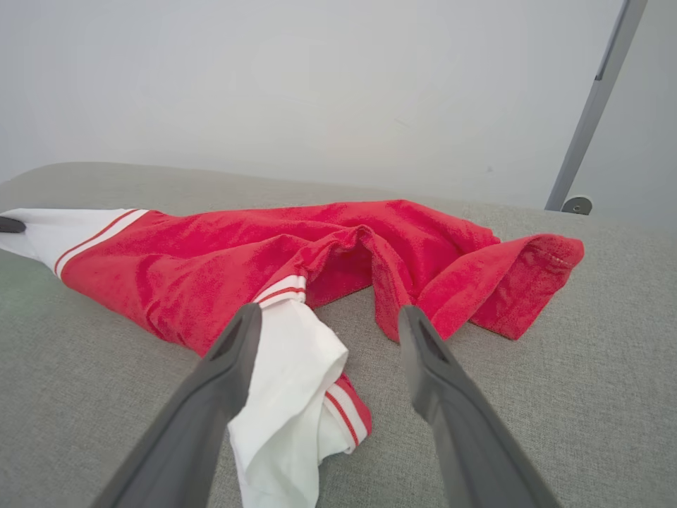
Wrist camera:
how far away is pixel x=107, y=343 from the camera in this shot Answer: 269 mm
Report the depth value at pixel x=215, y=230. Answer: 296 mm
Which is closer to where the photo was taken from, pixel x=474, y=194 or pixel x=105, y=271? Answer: pixel x=105, y=271
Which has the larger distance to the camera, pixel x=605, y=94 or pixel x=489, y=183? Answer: pixel x=489, y=183
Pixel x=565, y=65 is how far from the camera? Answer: 473 mm
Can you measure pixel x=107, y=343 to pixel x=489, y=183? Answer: 597 mm
